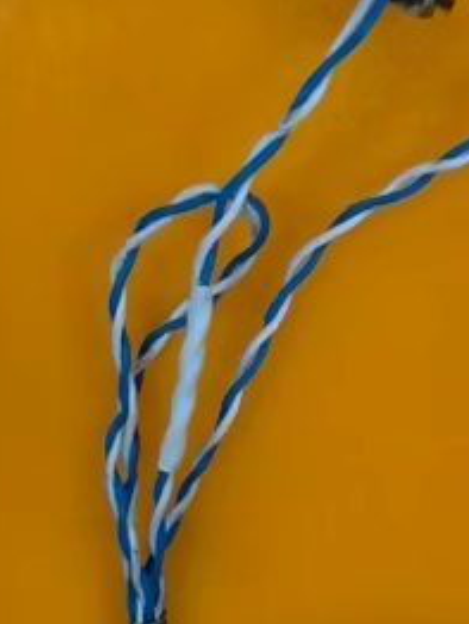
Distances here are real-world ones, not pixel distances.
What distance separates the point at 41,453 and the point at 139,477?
1.3 centimetres

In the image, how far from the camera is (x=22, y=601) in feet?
0.404

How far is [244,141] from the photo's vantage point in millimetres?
114

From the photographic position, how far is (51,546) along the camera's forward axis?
0.122 meters

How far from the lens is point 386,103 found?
0.372 feet

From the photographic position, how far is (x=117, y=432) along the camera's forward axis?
0.116 m

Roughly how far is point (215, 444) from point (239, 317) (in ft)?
0.053

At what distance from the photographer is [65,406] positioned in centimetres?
11.9

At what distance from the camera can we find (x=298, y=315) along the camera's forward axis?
0.385 feet

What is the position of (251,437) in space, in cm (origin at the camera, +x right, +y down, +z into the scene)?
(0.2, 1.6, 12.0)

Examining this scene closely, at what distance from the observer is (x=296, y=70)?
0.113m

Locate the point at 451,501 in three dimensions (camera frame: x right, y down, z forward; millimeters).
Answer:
(28, 25, 122)

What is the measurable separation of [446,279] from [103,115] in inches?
1.79

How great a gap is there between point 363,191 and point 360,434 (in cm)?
3.0

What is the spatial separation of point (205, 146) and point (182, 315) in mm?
20

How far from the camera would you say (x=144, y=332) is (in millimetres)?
118

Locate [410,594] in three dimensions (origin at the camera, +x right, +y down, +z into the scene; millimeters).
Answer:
(24, 38, 124)

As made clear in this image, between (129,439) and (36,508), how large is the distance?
0.055 feet
